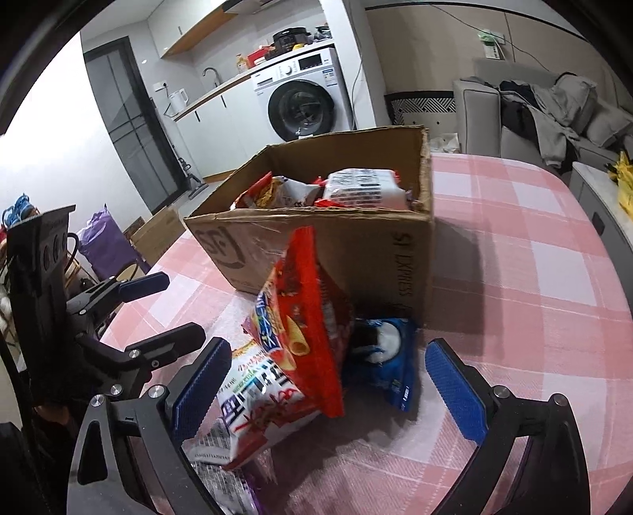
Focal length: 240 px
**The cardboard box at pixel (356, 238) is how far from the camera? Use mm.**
144

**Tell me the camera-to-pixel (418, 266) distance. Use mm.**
143

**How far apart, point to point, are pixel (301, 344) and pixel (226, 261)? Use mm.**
160

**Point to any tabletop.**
(534, 277)

